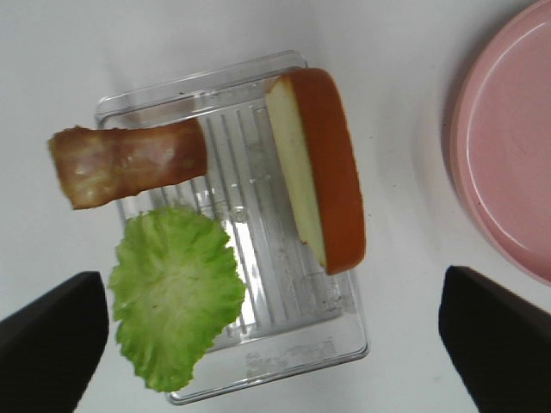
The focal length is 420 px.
**When packing items in order from the camera's right side to its left side, would the gripper be packed before the bacon strip?
[A] yes
[B] no**
[A]

**After spinning the image a full circle, would the plate at (500,148) lie left or right of centre?
[A] left
[B] right**
[B]

